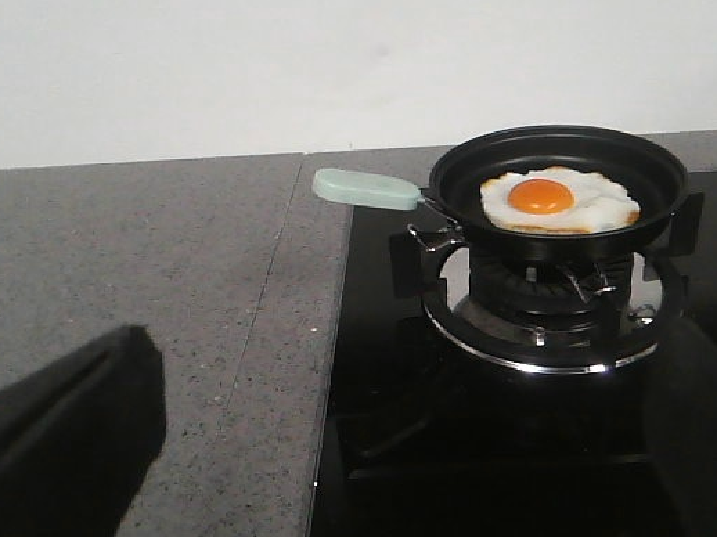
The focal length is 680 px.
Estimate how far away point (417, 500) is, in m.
0.34
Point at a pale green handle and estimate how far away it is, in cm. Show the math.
Position in the image: (352, 187)
Endpoints: (313, 182), (420, 196)
Size in the image = sqrt((420 - 313)**2 + (196 - 182)**2) = 108 px
Real size ~ 6.4 cm
Distance from the camera = focal length * real size / size in the image = 680 * 6.4 / 108 = 40.3 cm
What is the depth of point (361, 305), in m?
0.48
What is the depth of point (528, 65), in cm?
67.5
